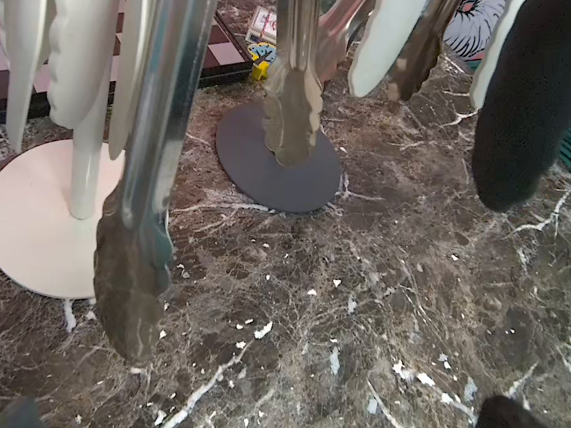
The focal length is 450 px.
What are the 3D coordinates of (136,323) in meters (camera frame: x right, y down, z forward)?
(-0.061, 0.041, 0.182)

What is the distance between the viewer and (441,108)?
650 mm

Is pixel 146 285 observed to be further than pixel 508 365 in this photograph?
No

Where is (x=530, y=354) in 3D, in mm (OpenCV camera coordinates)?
(228, 121, 457)

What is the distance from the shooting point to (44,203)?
1.119 feet

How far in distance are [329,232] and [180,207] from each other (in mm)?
146

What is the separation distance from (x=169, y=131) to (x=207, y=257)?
0.813 ft

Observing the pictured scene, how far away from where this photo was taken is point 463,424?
390 mm

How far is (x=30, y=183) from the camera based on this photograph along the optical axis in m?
0.345

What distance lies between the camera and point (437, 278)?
0.465m

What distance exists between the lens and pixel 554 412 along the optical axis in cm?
43.2

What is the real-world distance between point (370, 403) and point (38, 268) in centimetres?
26.7

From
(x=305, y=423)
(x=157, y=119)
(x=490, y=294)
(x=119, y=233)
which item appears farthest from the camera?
(x=490, y=294)

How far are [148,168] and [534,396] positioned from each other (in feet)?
1.386

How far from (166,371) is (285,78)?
20.8 centimetres

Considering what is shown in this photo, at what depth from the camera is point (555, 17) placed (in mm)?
162

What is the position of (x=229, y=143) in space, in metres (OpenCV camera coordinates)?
(-0.060, -0.069, 0.453)

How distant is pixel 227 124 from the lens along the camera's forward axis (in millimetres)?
468

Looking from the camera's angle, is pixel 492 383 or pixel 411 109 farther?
pixel 411 109

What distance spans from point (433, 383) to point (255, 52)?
15.02 inches

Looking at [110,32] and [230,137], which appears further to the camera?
[230,137]

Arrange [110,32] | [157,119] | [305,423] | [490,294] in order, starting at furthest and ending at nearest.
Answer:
[490,294]
[305,423]
[110,32]
[157,119]

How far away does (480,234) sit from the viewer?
52.5 centimetres
